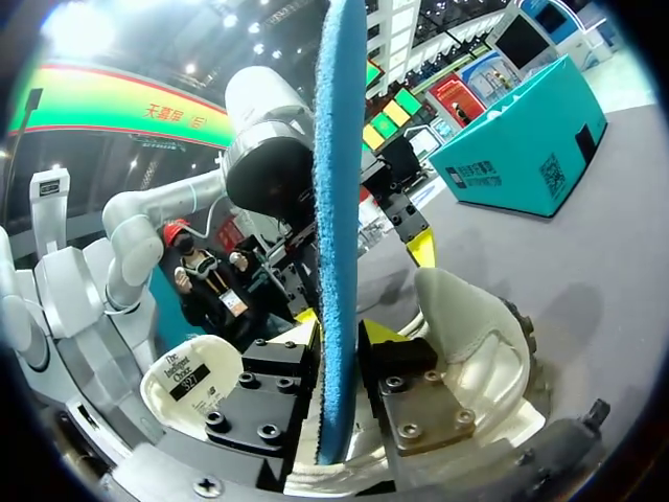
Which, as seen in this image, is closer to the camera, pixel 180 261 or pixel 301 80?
pixel 180 261

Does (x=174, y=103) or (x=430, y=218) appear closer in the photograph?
(x=430, y=218)

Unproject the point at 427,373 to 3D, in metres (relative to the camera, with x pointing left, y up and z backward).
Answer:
(-0.031, -0.047, -0.064)

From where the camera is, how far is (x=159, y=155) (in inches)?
152.47

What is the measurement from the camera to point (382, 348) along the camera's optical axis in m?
0.080

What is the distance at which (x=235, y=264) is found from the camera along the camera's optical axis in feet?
4.606

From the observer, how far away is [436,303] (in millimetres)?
82

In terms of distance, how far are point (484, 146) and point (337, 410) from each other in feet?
1.068

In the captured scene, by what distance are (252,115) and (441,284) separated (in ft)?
0.743

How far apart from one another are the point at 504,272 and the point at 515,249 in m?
0.039

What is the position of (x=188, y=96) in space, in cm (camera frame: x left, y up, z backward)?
(377.8, 361.2, -371.5)

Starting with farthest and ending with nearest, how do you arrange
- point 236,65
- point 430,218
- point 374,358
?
1. point 236,65
2. point 430,218
3. point 374,358

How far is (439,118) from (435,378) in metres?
8.130

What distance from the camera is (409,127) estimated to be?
21.538ft

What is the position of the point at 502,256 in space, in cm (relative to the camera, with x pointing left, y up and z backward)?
(-20.3, -2.0, -22.1)

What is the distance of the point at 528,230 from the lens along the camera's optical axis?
0.207 metres

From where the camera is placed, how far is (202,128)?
4672 millimetres

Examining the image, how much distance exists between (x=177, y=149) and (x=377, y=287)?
6.349m

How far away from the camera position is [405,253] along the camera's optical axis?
529 millimetres

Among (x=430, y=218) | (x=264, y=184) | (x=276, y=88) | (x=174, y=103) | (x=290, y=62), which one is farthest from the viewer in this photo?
(x=290, y=62)

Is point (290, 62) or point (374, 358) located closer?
point (374, 358)

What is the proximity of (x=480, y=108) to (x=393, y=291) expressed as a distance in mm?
7841

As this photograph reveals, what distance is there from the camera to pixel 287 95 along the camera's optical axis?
0.205 m
